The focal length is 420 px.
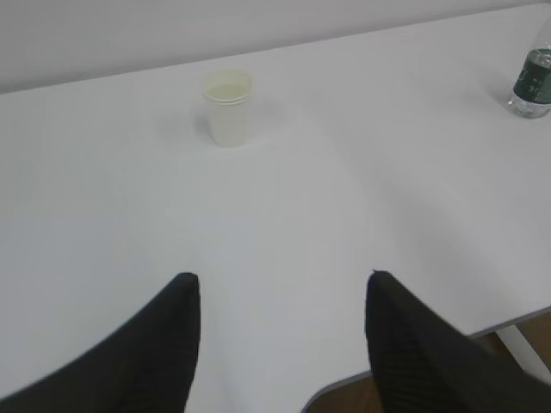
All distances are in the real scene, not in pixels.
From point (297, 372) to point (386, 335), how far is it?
11.52 inches

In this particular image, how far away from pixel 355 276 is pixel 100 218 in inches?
11.54

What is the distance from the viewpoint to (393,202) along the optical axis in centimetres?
50.0

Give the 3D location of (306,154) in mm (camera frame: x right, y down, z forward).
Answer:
(40, -51, 561)

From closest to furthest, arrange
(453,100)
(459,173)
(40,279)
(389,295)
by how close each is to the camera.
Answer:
(389,295) < (40,279) < (459,173) < (453,100)

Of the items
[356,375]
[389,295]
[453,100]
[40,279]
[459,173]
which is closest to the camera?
[389,295]

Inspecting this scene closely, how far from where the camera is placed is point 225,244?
0.460 meters

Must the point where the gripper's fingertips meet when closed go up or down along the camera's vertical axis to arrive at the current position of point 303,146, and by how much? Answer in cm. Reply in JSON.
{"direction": "up", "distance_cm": 9.7}

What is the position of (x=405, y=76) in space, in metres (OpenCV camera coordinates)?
(0.210, -0.188, 0.687)

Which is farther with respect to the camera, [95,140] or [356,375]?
[95,140]

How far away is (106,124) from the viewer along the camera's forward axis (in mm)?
607

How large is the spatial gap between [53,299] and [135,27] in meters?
0.446

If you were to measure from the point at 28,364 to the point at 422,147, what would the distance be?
1.644ft

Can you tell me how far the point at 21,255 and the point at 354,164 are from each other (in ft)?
1.297

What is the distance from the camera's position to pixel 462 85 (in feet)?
2.187

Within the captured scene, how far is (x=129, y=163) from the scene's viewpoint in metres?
0.551

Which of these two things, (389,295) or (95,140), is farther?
(95,140)

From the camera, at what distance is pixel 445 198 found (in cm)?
50.4

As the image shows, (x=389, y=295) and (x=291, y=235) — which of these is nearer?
(x=389, y=295)

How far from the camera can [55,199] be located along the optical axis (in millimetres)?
509

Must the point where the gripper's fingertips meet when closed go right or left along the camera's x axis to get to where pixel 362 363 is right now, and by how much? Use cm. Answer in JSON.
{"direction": "right", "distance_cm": 7.2}

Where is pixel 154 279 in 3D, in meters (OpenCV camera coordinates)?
(-0.123, 0.088, 0.431)

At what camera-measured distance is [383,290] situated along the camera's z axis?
103 mm

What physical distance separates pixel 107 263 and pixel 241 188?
0.563 feet

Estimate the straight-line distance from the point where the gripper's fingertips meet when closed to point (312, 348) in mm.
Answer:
282

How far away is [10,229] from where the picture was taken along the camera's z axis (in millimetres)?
478

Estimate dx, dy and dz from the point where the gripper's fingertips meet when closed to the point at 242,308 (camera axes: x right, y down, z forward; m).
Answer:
(-0.035, 0.076, 0.287)
